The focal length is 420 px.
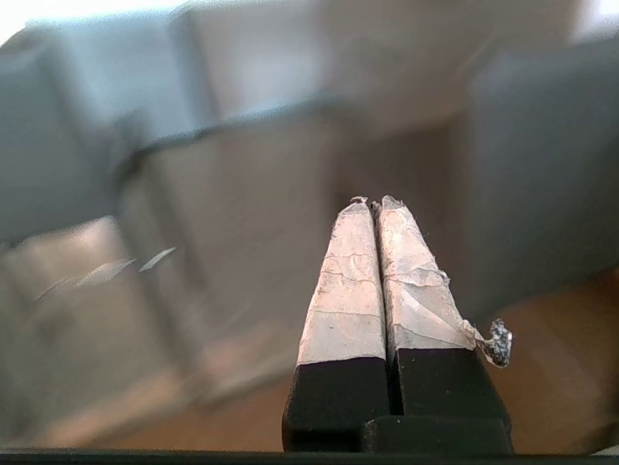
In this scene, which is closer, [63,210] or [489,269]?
[489,269]

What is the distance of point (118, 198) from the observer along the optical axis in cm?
65.8

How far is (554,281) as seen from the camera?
16.75 inches

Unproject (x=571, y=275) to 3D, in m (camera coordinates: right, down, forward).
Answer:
(0.283, 0.046, 0.430)

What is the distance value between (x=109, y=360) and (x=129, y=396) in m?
0.151

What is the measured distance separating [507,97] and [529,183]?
86 millimetres

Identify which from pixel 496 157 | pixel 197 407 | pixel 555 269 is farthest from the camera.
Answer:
pixel 197 407

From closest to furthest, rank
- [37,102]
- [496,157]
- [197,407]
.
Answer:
[496,157] < [37,102] < [197,407]

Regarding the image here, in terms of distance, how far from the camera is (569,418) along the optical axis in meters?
0.841

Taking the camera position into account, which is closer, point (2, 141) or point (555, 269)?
point (555, 269)

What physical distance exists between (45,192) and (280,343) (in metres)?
0.678

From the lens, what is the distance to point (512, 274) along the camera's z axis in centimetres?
39.7

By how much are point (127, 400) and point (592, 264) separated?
1026mm

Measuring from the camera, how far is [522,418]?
86.1 centimetres

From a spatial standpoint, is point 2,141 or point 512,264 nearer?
point 512,264

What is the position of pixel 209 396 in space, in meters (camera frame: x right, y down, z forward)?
(-0.238, 0.391, 1.005)

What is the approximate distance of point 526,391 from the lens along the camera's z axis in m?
0.905

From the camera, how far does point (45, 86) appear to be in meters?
0.549

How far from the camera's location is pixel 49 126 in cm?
57.3

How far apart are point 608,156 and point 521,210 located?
0.309 feet

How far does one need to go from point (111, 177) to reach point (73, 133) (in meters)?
0.079

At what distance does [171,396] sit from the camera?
1.022 metres

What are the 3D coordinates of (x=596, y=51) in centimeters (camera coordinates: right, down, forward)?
(21.5, -13.5, 29.8)
